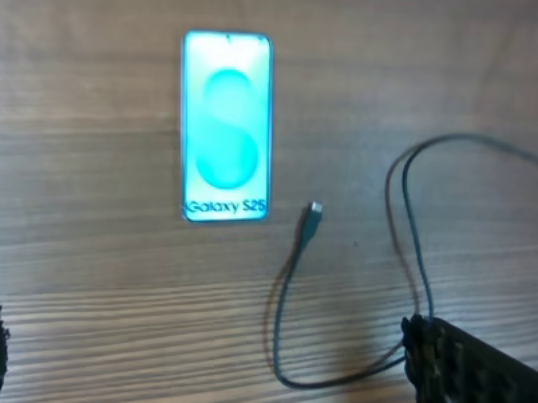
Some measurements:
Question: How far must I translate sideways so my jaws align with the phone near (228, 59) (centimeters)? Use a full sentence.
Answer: The left/right gap between the gripper fingers and the phone near (228, 59) measures 1.0 cm right.

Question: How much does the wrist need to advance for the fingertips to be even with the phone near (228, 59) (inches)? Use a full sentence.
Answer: Along the tool axis, the phone near (228, 59) sits beyond the tool tip by 10.6 in.

